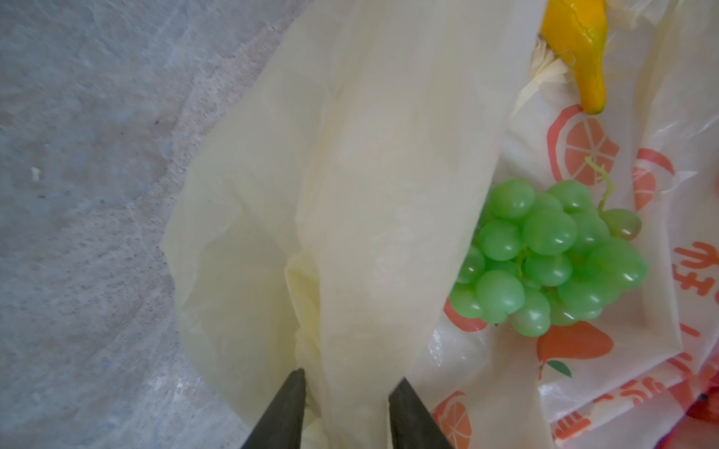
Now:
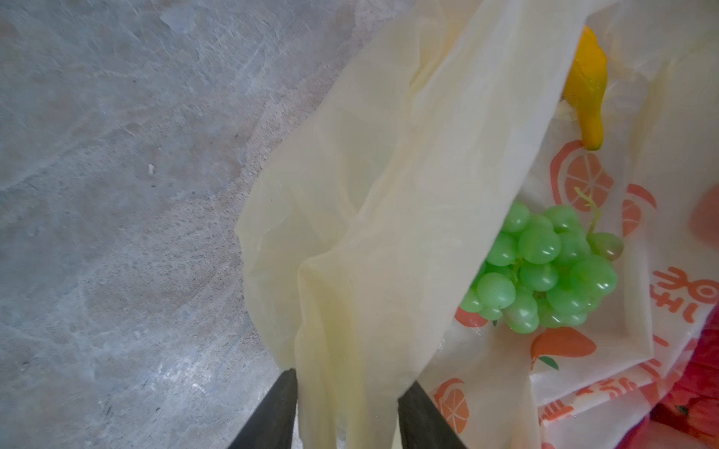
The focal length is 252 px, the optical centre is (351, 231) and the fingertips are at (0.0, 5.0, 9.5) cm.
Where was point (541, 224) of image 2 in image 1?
[548, 205]
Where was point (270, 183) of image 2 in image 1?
[205, 178]
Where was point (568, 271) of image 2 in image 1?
[584, 259]
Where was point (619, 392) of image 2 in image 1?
[645, 397]
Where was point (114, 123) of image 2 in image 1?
out of view
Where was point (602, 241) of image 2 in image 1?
[616, 219]
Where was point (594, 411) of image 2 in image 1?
[617, 422]
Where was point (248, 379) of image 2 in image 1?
[200, 432]
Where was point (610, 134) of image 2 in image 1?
[612, 94]
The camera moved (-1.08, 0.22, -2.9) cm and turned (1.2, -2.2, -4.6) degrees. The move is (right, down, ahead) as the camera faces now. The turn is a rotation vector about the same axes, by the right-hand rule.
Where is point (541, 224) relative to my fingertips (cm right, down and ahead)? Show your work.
Match in image 1: (548, 205)
Lens distortion: small
Corrected for the turn = (548, 205) rotated by (-1.2, 2.2, 4.6) degrees = (565, 226)
Parallax in x = 565 − 541 = 24 px
Pixels from centre = 565 − 351 = 214 px
Depth = (focal length × move right − pixels from centre × move ahead) ÷ parallax = (252 × (-1.08) − 214 × (-2.9)) ÷ 24 = (-272.16 − (-620.6)) ÷ 24 = 348.44 ÷ 24 = 14.5 cm
Right of the camera = (x − centre x) × depth ÷ focal length = (541 − 351) × 14.5 ÷ 252 = 10.9 cm
Down from the camera = (y − centre y) × depth ÷ focal length = (224 − 231) × 14.5 ÷ 252 = -0.4 cm
From the fingertips = (right, down, depth) − fingertips = (10.9, -0.4, 14.5) − (0.0, 5.0, 9.5) = (10.9, -5.4, 5.0) cm
Between the fingers? no
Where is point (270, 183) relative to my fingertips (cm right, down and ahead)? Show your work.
Match in image 1: (205, 178)
Lens distortion: small
Corrected for the turn = (205, 178) rotated by (-1.2, 2.2, 4.6) degrees = (223, 174)
Parallax in x = 223 − 270 = -47 px
Pixels from centre = 223 − 351 = -128 px
Depth = (focal length × move right − pixels from centre × move ahead) ÷ parallax = (252 × (-1.08) − (-128) × (-2.9)) ÷ (-47) = (-272.16 − 371.2) ÷ (-47) = -643.36 ÷ (-47) = 13.7 cm
Right of the camera = (x − centre x) × depth ÷ focal length = (270 − 351) × 13.7 ÷ 252 = -4.4 cm
Down from the camera = (y − centre y) × depth ÷ focal length = (183 − 231) × 13.7 ÷ 252 = -2.6 cm
From the fingertips = (right, down, depth) − fingertips = (-4.4, -2.6, 13.7) − (0.0, 5.0, 9.5) = (-4.4, -7.6, 4.2) cm
Between the fingers? no
